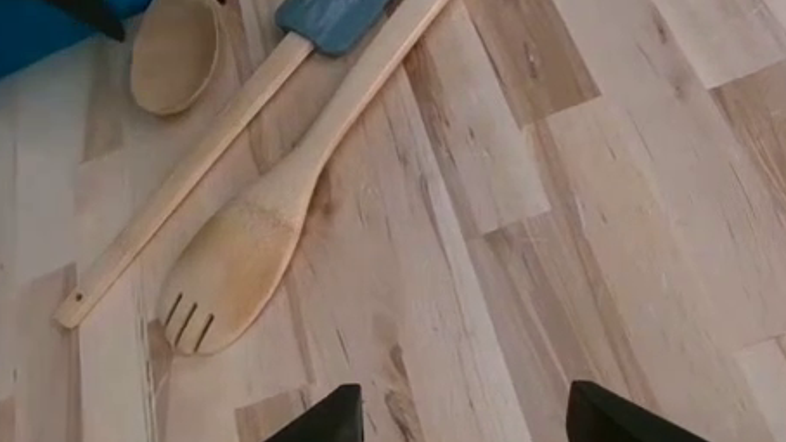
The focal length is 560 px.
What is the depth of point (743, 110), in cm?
25.7
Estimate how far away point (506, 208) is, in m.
0.272
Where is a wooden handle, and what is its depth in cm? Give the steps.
Position in the image: (293, 49)
Edge pixels: (60, 323), (302, 38)
Size in pixels = sqrt((302 - 60)**2 + (323 - 38)**2) = 374 px
Real size ~ 21.6 cm
Depth = focal length * real size / size in pixels = 560 * 21.6 / 374 = 32.3 cm
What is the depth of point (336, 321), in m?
0.276
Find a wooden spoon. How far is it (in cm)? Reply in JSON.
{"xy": [177, 39], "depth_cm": 36.4}
